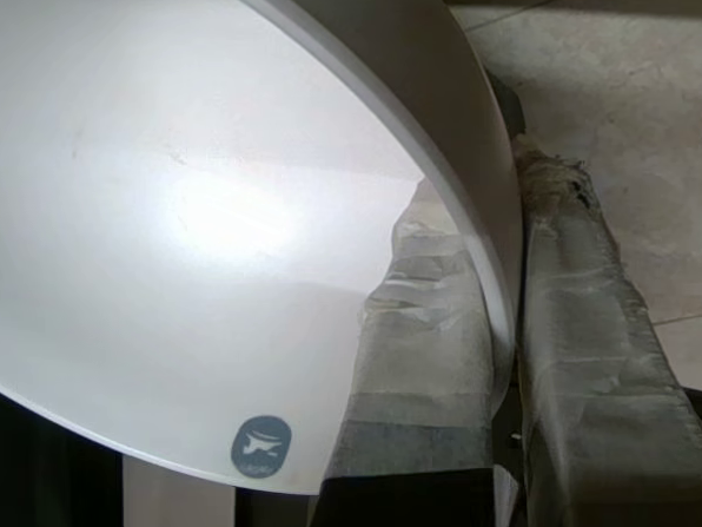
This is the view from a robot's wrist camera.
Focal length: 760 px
Prompt: Is the spot at (548, 44) more than 1.2 m from where the picture was taken?
Response: No.

Prompt: What depth does the camera see the spot at (648, 32) at? Use m. Tell me briefly.
Response: Looks like 0.59 m.

Prompt: Say the depth of the spot at (554, 144). Use m. Tell me briefly.
Response: I'd estimate 0.67 m.

Prompt: Looking at this photo, what's the depth of the spot at (681, 81)? Use m. Tell me briefly.
Response: Approximately 0.60 m.

Prompt: For the log: distance between the spot at (502, 44) and the spot at (670, 228)? Use m. Tell me briefly.
Response: I get 0.23 m.

Prompt: I want to know how far the spot at (670, 228) is from the camera. Use m. Tell me briefly.
Response: It's about 0.67 m away.

